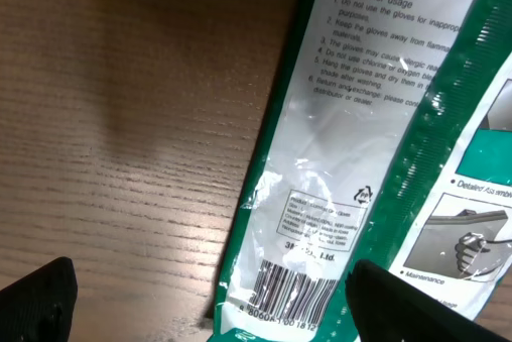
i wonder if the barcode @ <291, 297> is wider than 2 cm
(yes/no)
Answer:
Yes.
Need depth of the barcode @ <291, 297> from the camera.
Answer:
Roughly 15.8 cm.
